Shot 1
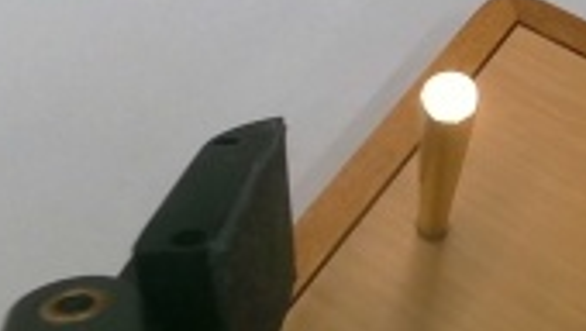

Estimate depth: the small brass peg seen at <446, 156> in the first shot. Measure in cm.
11.3cm
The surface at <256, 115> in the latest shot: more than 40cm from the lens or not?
no
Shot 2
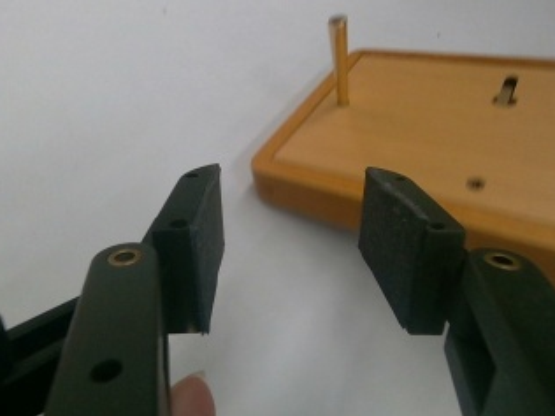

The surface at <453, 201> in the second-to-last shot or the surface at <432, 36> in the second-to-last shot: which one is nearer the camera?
the surface at <453, 201> in the second-to-last shot
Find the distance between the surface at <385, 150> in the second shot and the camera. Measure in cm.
18.2cm
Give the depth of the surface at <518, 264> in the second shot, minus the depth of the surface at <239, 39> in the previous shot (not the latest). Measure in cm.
-11.8cm
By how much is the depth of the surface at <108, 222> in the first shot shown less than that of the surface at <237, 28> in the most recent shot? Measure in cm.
8.0cm
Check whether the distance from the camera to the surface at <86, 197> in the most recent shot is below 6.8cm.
no
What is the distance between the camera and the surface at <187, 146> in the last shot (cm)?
18.4cm
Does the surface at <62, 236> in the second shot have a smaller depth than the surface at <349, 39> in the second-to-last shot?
yes
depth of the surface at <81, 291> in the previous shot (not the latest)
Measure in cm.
7.8cm
